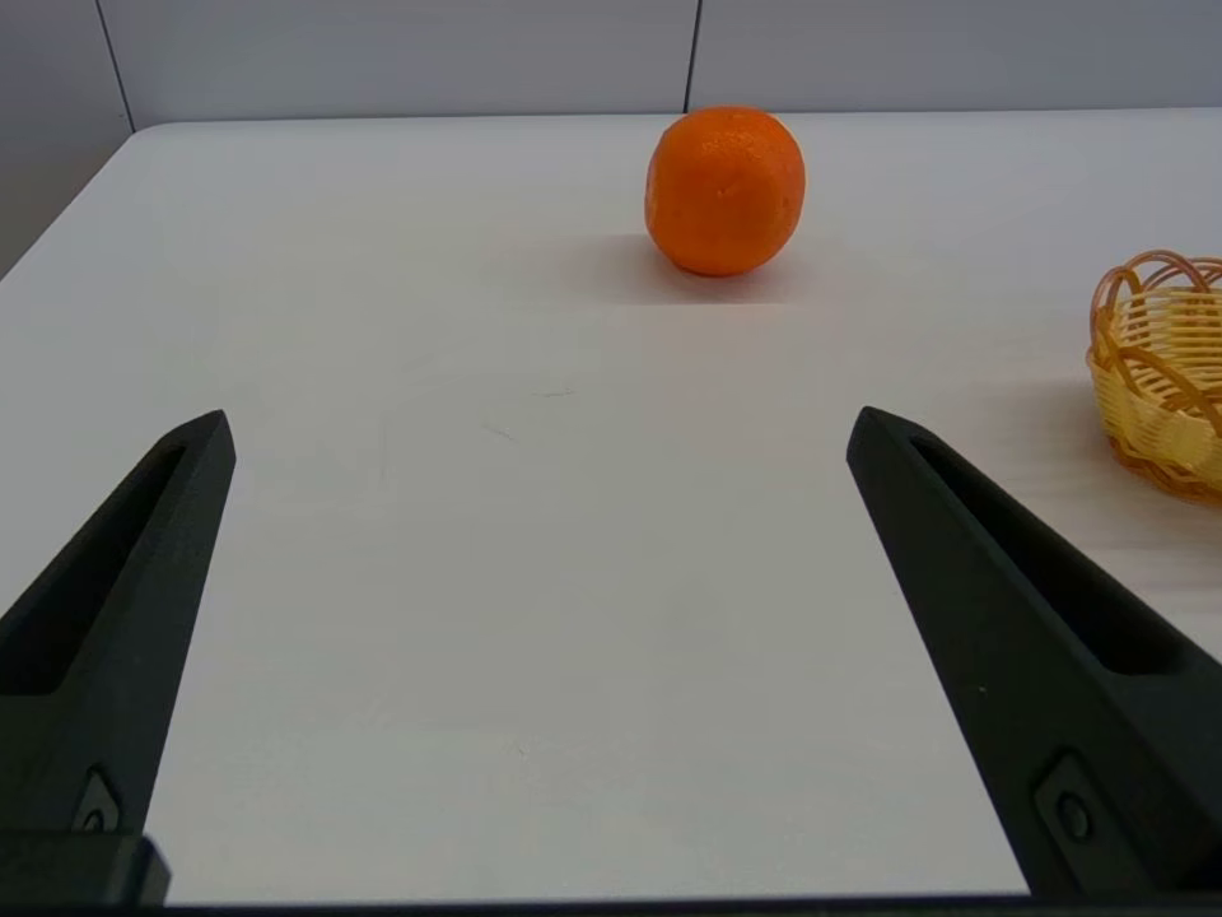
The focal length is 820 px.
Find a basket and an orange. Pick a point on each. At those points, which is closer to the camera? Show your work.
Basket: pixel (1183, 335), depth ≈ 31.2 cm
Orange: pixel (724, 167), depth ≈ 36.0 cm
Comparison: 31.2 < 36.0
Closer: basket
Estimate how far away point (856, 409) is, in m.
0.33
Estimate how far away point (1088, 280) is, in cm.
40.1
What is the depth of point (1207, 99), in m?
0.58
